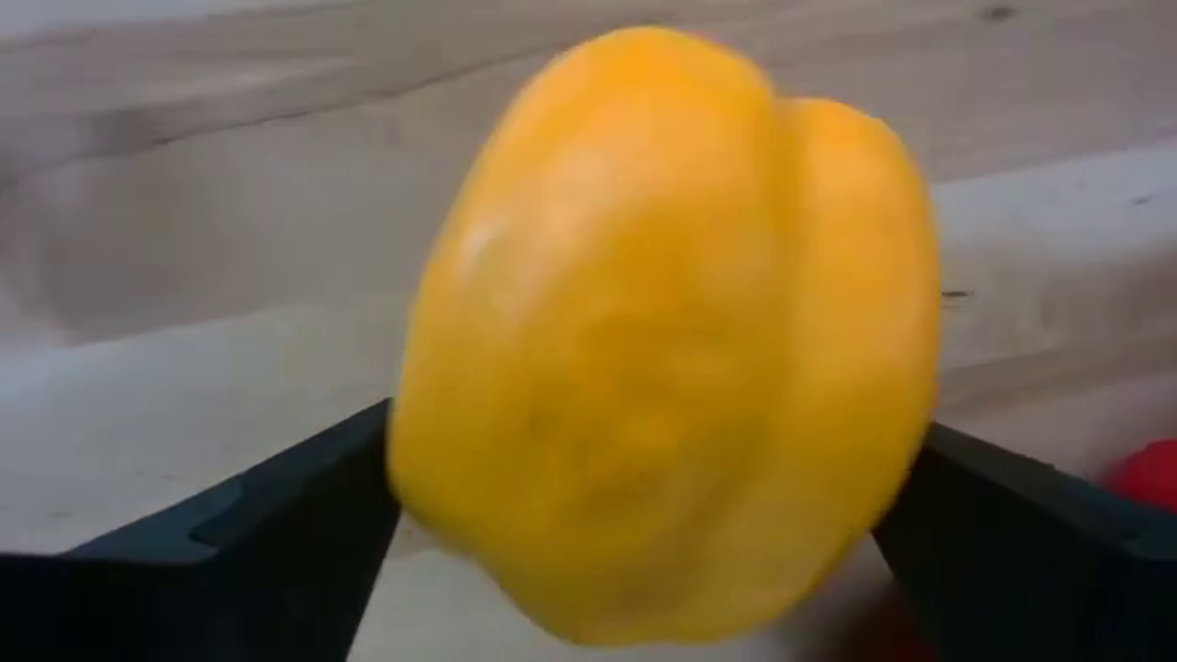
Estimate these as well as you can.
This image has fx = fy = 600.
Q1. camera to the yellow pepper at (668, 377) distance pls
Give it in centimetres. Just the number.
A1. 7.2

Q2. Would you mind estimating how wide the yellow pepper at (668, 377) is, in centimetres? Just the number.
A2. 7.1

